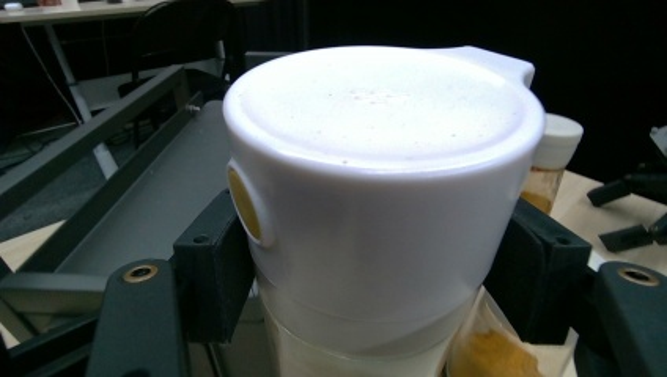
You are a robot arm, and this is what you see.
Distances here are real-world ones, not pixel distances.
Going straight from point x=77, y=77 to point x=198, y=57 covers 0.62 metres.
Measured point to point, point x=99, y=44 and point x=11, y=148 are 0.69 metres apart.
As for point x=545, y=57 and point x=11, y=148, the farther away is point x=11, y=148.
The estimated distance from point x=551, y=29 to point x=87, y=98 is 2.07 metres.
